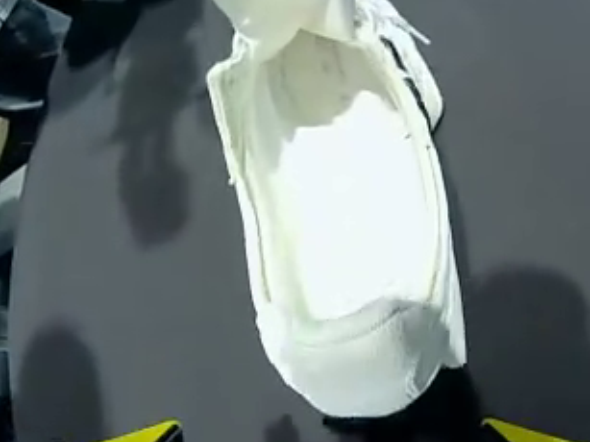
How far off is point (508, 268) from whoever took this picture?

197 mm.

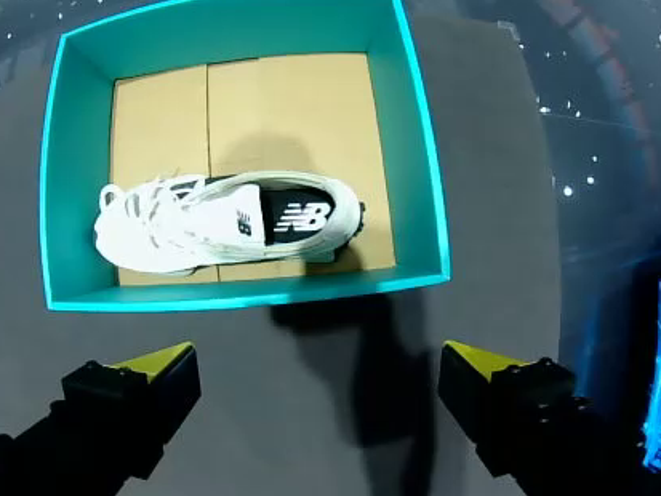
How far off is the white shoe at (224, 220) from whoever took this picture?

289 mm.

